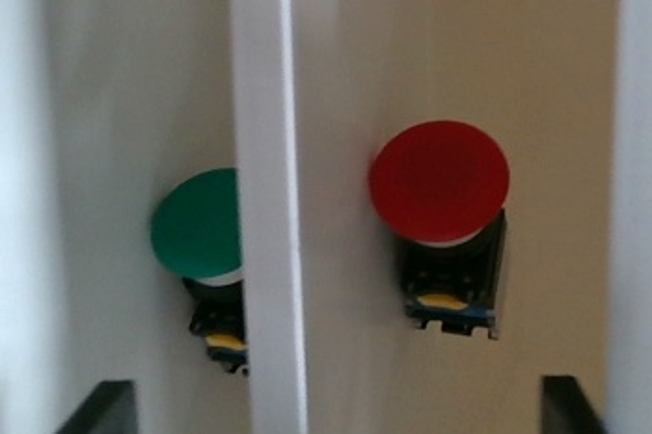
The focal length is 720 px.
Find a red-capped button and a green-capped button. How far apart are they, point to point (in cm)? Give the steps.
Red-capped button: at (440, 176), depth ≈ 19.6 cm
Green-capped button: at (194, 222), depth ≈ 21.2 cm
Gap across the image ≈ 7.3 cm
Depth gap = 21.2 − 19.6 = 1.6 cm
Total distance = √(gap across the image² + depth gap²) = √(7.3² + 1.6²) = 7.5 cm
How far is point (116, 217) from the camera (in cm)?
19.9
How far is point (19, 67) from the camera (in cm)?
16.3
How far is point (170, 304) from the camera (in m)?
0.22
